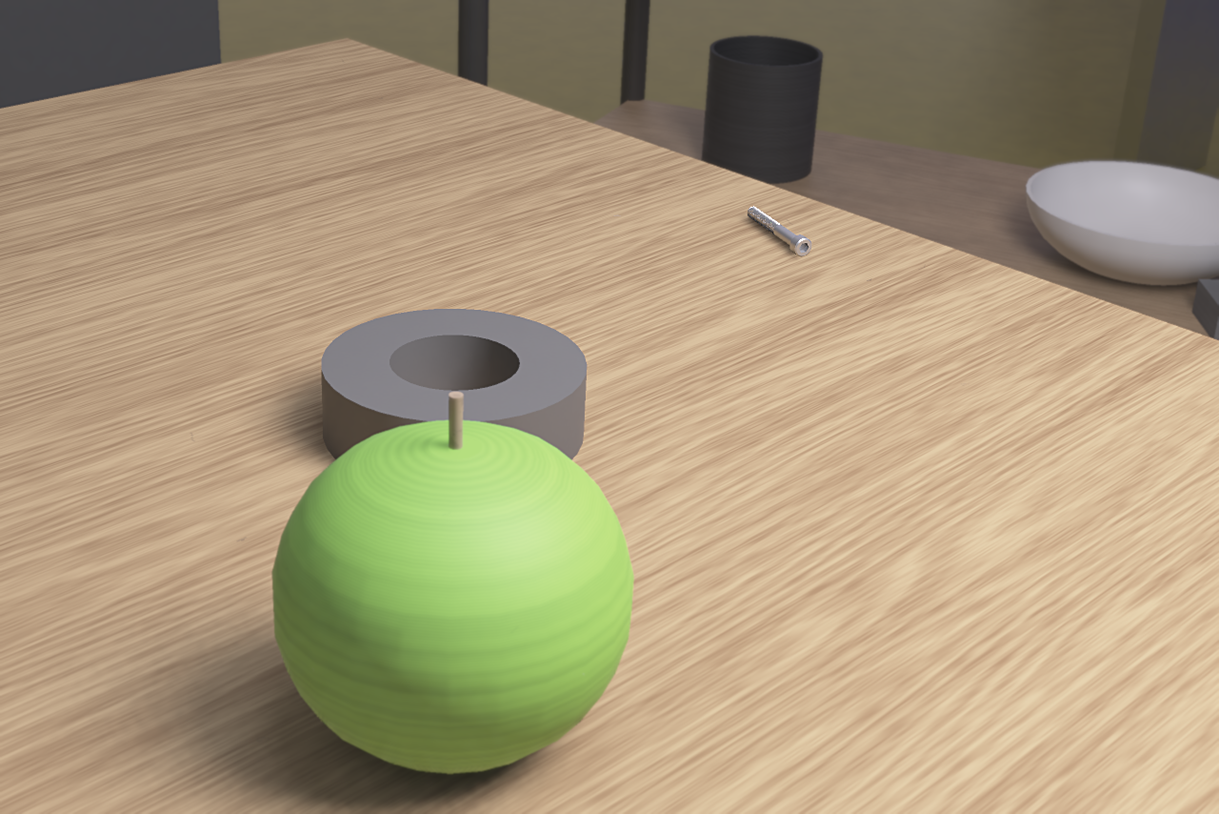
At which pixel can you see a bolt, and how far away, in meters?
[781, 232], 0.579 meters

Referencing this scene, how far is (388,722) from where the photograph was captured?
308mm

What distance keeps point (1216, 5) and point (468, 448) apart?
10.332 feet

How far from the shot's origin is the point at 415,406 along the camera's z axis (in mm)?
425

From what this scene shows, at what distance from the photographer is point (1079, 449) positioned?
1.519 ft

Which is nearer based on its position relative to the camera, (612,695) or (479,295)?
(612,695)

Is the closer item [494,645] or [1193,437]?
[494,645]

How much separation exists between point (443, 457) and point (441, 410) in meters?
0.108

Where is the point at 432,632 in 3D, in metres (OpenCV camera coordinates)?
(-0.029, 0.037, 0.300)

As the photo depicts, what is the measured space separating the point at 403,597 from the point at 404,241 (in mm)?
281

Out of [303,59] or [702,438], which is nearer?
[702,438]

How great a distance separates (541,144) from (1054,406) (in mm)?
244

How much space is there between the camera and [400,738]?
0.310m

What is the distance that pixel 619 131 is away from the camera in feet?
4.884

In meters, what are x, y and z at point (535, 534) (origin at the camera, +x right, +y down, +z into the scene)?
(-0.013, 0.022, 0.308)

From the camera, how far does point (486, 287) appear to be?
0.538 m

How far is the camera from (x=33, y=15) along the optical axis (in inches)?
30.89

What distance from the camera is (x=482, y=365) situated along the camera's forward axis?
1.523 feet
